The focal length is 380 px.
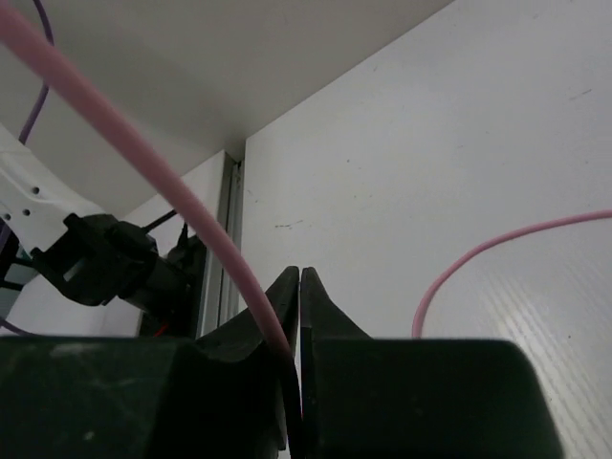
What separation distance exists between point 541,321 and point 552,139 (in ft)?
0.53

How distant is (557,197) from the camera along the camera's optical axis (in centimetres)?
27.6

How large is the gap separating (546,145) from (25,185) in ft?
1.51

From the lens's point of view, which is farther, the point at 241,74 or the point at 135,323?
the point at 241,74

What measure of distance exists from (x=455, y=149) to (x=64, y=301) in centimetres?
68.0

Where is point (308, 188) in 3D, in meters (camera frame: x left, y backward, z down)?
(0.007, -0.459, -0.046)

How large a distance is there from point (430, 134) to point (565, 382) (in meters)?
0.26

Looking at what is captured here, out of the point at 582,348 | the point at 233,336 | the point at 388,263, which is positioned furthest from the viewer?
the point at 388,263

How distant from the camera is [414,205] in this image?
0.35 meters

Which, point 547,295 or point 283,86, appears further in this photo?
point 283,86

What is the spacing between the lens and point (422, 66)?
0.48 m

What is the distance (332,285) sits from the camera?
13.61 inches

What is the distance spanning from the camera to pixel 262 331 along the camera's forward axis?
7.9 centimetres

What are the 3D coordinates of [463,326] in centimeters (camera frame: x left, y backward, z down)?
(-10.3, -25.8, 6.9)

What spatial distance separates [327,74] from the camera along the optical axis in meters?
0.59

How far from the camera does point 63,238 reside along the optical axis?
1.133 ft

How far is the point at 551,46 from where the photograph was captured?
1.225ft
